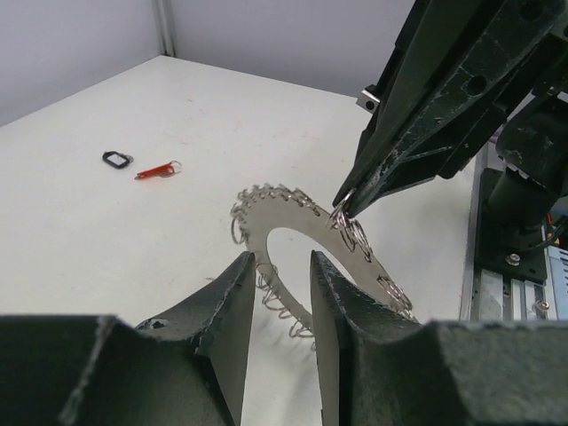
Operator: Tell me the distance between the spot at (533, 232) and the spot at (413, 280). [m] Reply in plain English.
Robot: The distance of the spot at (533, 232) from the spot at (413, 280) is about 0.175 m.
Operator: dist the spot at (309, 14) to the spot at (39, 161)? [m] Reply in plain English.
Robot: The distance from the spot at (309, 14) to the spot at (39, 161) is 0.537 m.
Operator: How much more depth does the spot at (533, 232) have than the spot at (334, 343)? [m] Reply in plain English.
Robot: The spot at (533, 232) is more remote from the camera than the spot at (334, 343) by 0.330 m.
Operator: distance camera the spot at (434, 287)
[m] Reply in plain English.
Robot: Measured from the camera, the spot at (434, 287) is 0.355 m away.
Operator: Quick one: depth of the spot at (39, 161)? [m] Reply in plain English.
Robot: Seen from the camera, the spot at (39, 161) lies at a depth of 0.479 m.
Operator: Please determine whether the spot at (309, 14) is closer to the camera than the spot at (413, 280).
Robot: No.
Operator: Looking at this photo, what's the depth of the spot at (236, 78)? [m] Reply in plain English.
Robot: The spot at (236, 78) appears at a camera distance of 0.717 m.
